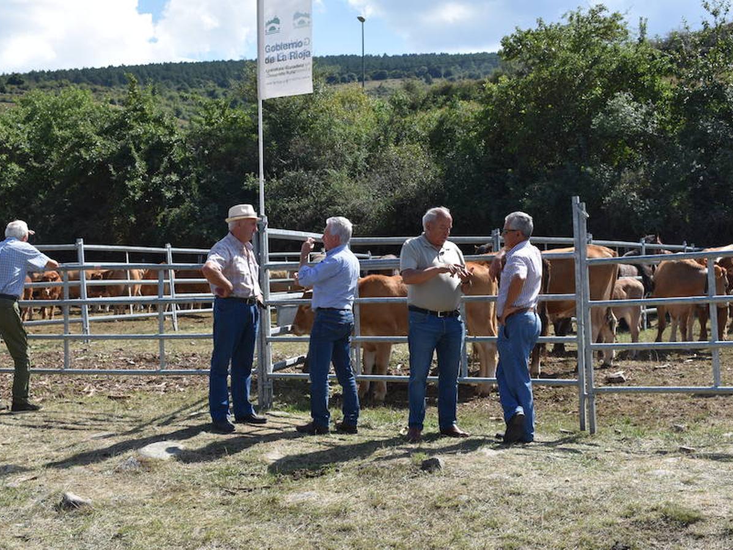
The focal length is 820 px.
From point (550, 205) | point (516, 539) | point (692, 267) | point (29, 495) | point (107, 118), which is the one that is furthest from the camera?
point (107, 118)

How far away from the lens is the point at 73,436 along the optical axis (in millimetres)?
6994

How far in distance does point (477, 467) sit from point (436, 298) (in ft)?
4.46

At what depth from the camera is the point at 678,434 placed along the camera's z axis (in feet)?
21.1

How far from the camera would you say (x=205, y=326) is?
17.0m

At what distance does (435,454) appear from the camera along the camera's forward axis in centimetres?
583

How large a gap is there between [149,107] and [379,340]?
28.2 m

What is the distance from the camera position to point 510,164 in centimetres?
2853

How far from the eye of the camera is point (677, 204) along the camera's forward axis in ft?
75.0

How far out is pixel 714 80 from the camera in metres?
25.3

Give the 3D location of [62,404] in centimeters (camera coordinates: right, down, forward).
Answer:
(-315, 134, 850)

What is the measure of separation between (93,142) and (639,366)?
26.6m

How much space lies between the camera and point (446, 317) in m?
6.38

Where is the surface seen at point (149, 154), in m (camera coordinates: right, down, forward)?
(-8.46, -4.70, 31.99)

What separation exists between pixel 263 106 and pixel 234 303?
26834 mm

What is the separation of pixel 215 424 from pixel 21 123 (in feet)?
116

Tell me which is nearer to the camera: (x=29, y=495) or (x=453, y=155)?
(x=29, y=495)

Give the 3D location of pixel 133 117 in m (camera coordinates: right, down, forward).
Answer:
(-9.27, -6.28, 32.67)

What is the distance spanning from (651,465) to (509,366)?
4.22 feet

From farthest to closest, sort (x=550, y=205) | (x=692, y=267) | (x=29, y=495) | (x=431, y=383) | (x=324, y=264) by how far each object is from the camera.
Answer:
(x=550, y=205) → (x=692, y=267) → (x=431, y=383) → (x=324, y=264) → (x=29, y=495)

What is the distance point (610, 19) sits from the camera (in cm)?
2983

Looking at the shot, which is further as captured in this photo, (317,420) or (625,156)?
(625,156)

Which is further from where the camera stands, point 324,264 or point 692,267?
point 692,267
